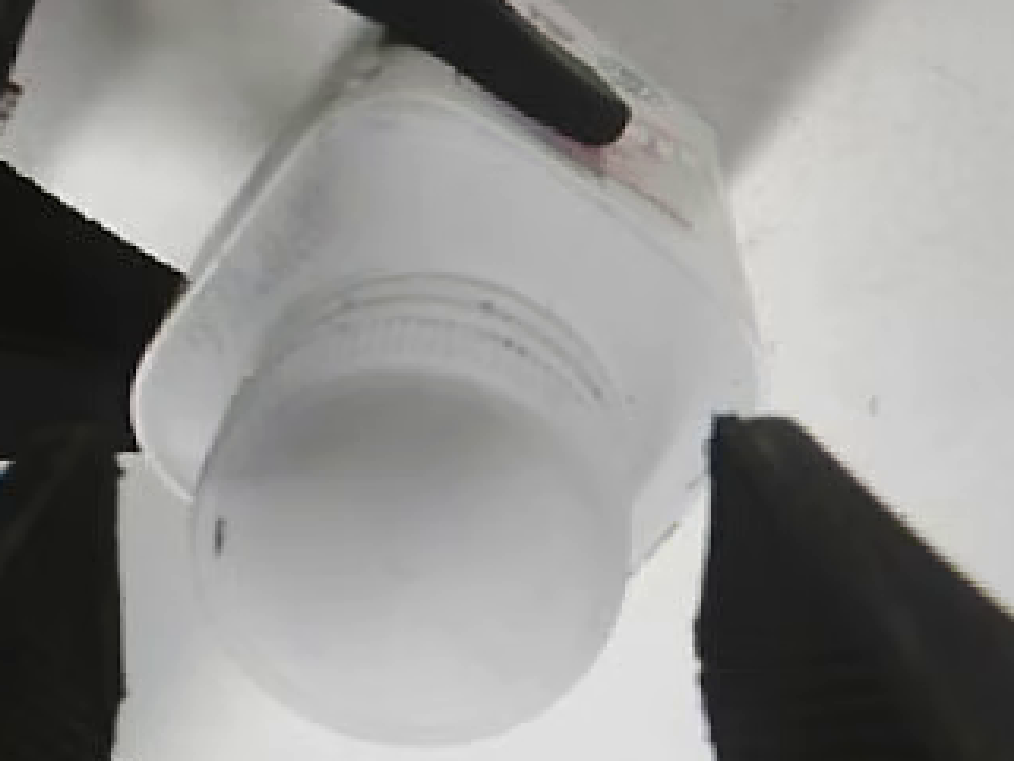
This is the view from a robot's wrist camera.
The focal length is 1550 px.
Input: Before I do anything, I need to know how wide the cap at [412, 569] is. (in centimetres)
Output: 3.7 cm
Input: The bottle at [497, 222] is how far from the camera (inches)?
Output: The depth is 6.0 in.
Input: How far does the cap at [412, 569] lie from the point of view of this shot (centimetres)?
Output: The depth is 13.2 cm.
